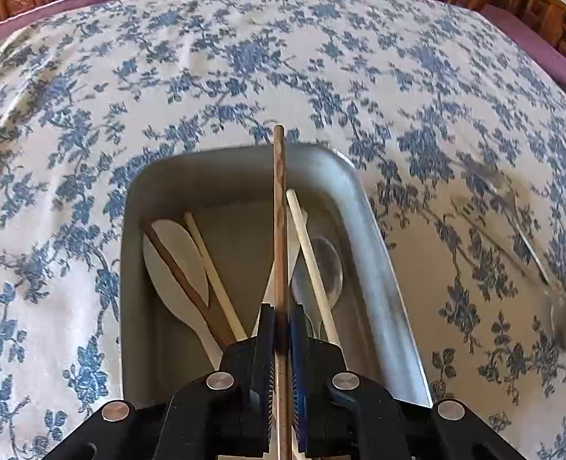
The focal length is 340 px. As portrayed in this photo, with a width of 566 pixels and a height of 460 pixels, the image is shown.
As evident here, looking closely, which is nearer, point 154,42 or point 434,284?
point 434,284

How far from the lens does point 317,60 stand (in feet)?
1.102

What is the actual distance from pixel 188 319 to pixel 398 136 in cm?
22.6

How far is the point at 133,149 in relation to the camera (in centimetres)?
24.8

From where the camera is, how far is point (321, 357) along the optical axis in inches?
3.63

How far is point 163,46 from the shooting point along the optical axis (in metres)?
0.338

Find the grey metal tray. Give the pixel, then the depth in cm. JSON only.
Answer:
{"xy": [370, 231], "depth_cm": 16.3}

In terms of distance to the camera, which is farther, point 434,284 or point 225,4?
point 225,4

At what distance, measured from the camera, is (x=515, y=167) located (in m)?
0.276

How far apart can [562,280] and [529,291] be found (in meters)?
0.050

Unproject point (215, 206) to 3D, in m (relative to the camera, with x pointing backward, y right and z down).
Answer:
(-0.211, -0.043, -0.015)

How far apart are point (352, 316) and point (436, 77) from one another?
0.313 meters

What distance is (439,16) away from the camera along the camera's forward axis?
1.601 ft

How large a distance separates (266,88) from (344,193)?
0.162 meters

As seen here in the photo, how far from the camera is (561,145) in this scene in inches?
12.42

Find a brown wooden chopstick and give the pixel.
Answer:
(279,215)

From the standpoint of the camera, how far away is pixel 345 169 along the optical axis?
0.598 ft

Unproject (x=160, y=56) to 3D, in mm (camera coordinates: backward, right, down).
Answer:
(-327, -137, -195)

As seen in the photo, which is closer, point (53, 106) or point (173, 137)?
point (173, 137)
